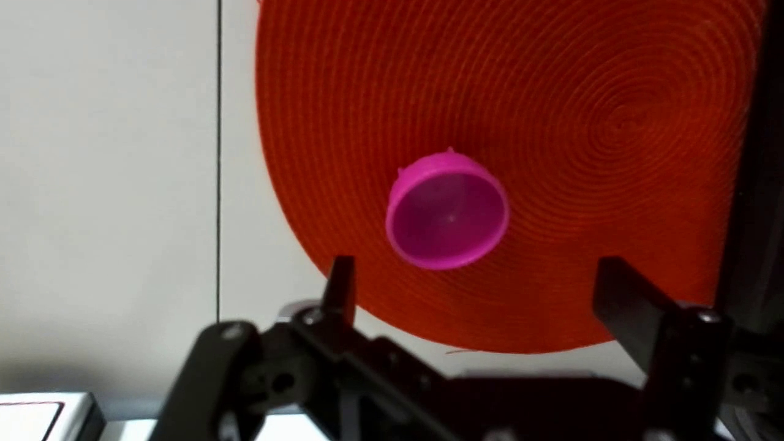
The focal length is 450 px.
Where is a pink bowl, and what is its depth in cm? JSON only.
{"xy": [447, 211], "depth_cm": 23.5}
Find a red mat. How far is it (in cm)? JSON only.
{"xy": [612, 184], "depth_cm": 25.3}
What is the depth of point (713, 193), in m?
0.27
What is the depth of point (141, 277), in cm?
25.6
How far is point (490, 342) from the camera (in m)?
0.32
